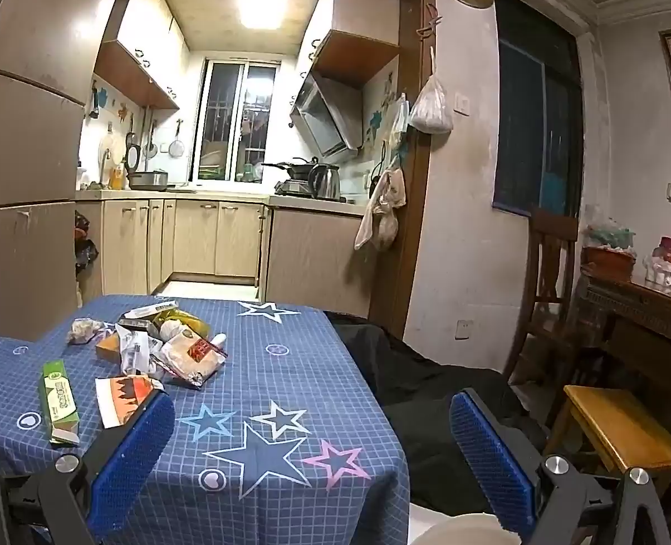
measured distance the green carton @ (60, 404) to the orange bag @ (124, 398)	0.09 meters
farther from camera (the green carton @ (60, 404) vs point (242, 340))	Point (242, 340)
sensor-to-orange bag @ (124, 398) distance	0.33 meters
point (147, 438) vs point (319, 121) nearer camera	Point (147, 438)
